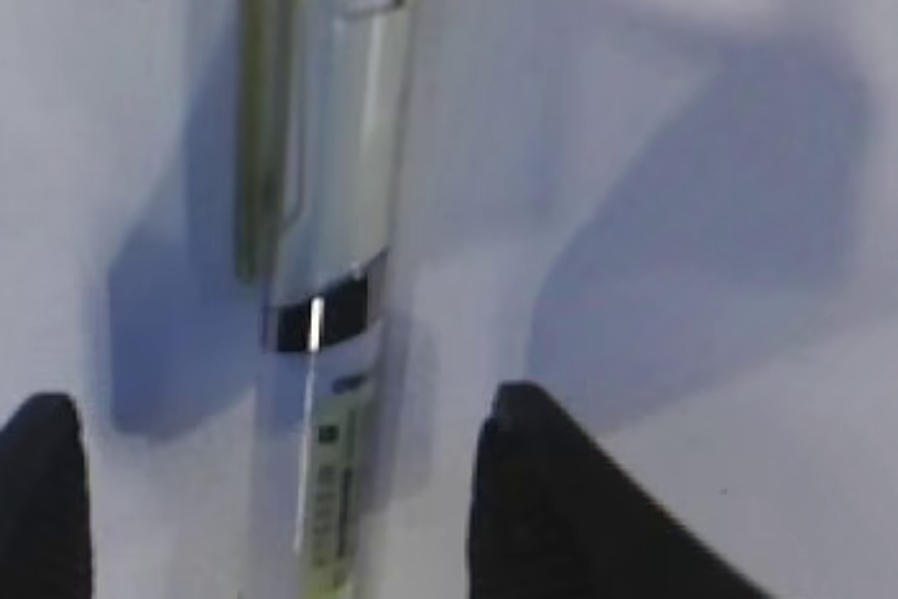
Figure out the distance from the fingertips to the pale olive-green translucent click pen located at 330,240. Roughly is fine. 2 cm away.
